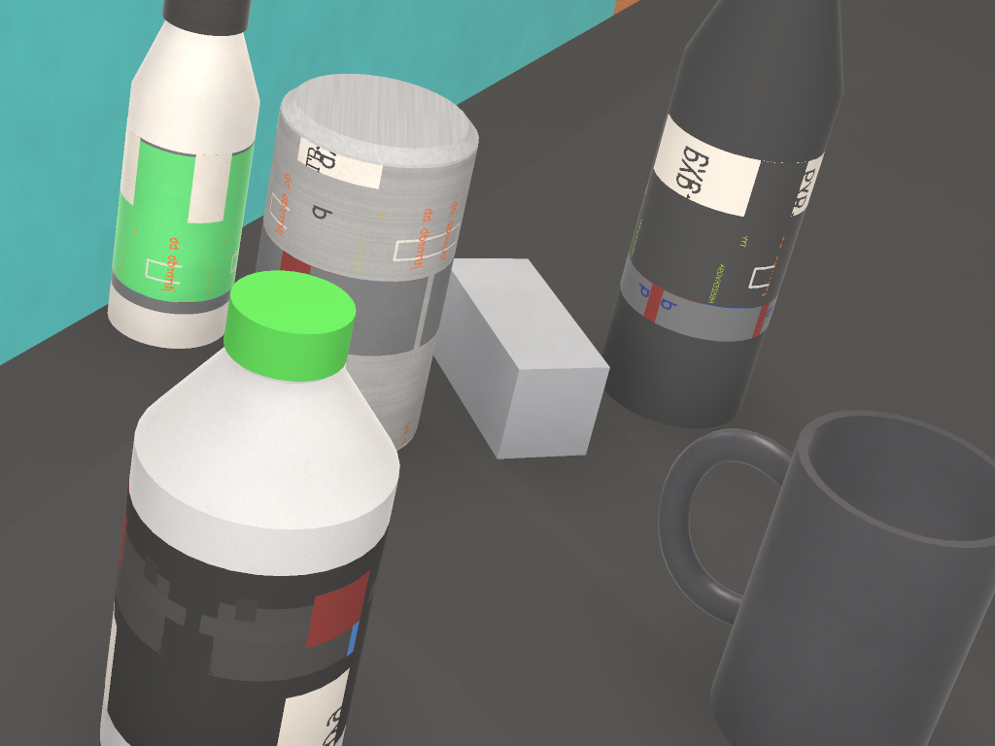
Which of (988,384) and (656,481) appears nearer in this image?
(656,481)

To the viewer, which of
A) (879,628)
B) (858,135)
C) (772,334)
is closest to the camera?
(879,628)

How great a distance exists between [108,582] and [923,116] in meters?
0.680

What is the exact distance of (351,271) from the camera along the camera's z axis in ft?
1.847

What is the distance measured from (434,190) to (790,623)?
0.582 feet

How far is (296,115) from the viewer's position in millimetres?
555

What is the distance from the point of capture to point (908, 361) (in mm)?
765

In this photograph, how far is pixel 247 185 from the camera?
2.088 ft

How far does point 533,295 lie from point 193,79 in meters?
0.152

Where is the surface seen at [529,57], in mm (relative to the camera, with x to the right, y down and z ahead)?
(31, -307, 1691)

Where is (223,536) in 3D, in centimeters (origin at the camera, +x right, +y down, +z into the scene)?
(-6.4, 3.8, 40.7)

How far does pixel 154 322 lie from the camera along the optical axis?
64.3 centimetres

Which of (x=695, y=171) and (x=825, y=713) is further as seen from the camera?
(x=695, y=171)

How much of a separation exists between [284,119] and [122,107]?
0.544 m

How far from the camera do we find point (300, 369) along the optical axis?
15.95 inches

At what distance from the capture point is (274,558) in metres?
0.410

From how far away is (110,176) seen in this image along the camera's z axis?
1088 mm
